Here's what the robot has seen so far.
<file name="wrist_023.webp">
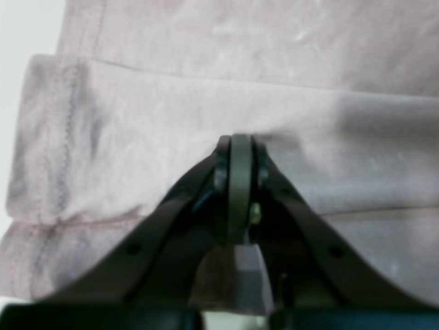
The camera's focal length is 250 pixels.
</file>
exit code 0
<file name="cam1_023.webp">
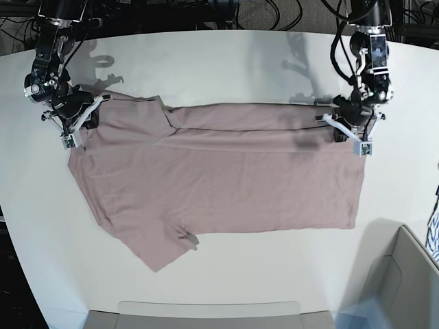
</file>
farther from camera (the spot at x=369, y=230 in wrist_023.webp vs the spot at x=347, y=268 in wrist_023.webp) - The spot at x=369, y=230 in wrist_023.webp.
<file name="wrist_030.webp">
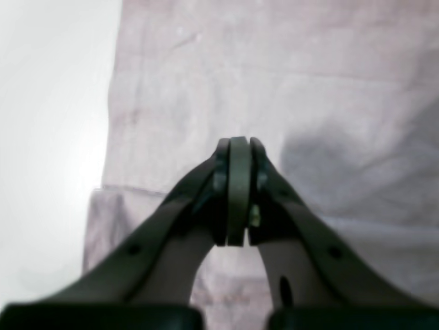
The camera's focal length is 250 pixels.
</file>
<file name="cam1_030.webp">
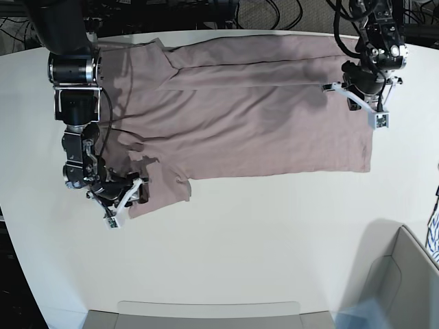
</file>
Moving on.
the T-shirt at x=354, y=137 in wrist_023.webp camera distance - 13.9 centimetres.
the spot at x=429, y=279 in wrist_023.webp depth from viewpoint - 13.2 centimetres.
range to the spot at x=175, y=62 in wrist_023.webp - 14.8 centimetres.
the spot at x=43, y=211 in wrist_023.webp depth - 14.1 centimetres.
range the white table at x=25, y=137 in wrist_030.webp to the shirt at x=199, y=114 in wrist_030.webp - 14.1 centimetres.
